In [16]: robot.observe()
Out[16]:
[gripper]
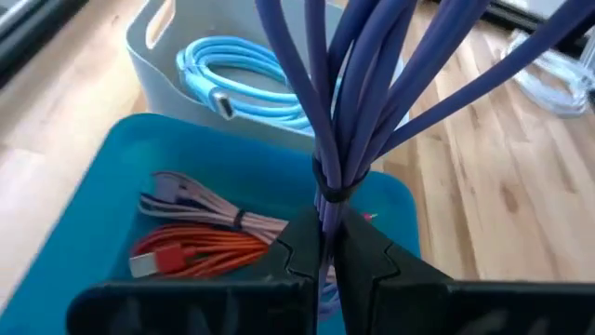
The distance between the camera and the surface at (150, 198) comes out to 8 in.
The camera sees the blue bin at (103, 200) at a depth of 7 in.
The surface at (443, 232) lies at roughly 11 in from the camera.
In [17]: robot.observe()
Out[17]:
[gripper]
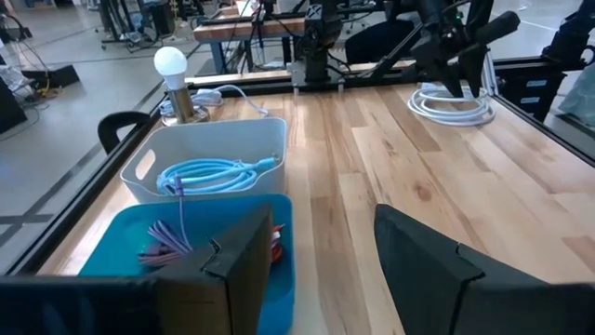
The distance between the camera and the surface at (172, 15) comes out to 221 in.
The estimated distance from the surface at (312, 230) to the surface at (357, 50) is 87 in.
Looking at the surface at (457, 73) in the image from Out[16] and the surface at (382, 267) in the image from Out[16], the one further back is the surface at (457, 73) in the image from Out[16].
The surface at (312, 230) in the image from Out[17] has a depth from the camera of 15 in.
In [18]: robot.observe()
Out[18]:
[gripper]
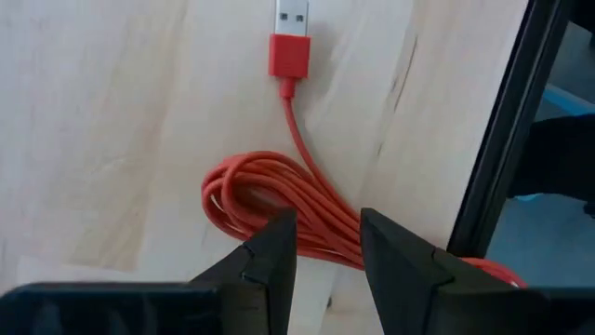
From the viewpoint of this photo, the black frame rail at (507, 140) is 6 in away.
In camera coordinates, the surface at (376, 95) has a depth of 5 in.
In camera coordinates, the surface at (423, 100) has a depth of 6 in.
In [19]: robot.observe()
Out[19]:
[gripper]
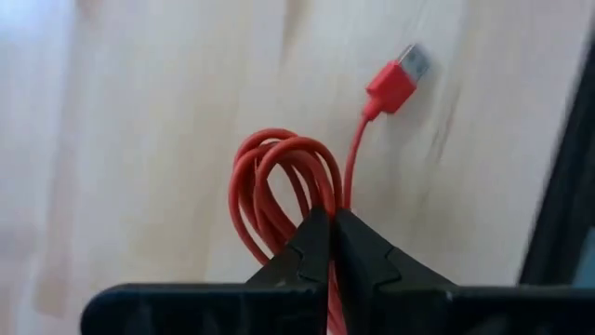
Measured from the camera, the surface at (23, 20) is 5 in away.
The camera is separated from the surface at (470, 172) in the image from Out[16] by 13 in.
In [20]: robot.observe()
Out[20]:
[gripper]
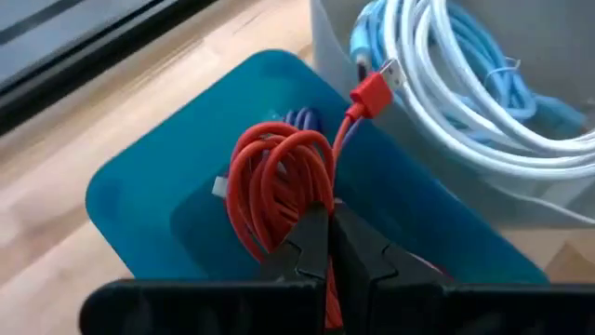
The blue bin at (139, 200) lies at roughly 6 in from the camera.
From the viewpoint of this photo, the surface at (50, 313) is 7 in away.
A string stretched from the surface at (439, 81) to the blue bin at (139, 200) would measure 6 in.
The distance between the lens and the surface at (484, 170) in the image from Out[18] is 6 in.
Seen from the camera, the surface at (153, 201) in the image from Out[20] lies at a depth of 7 in.
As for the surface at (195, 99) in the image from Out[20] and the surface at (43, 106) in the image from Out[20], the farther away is the surface at (43, 106) in the image from Out[20].
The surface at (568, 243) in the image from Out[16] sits 13 in from the camera.
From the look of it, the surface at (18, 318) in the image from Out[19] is 6 in from the camera.
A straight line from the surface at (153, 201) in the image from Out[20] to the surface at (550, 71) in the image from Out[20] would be 11 in long.
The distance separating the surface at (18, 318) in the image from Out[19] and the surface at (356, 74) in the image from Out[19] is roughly 8 in.
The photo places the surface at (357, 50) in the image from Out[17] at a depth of 90 in.
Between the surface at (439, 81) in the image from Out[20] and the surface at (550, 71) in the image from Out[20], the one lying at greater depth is the surface at (550, 71) in the image from Out[20].
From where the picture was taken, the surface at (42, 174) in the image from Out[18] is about 5 in away.
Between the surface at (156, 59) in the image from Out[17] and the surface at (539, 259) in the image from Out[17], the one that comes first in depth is the surface at (539, 259) in the image from Out[17].
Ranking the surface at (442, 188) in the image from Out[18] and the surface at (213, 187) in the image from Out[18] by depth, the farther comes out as the surface at (442, 188) in the image from Out[18].
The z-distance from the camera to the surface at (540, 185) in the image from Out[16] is 14 in.
